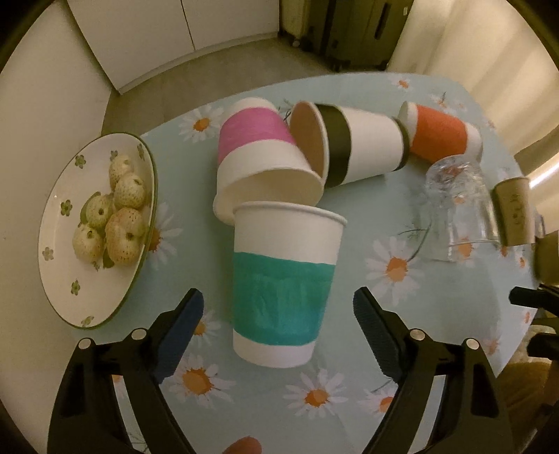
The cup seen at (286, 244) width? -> 56 mm
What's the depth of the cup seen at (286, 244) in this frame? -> 108 mm
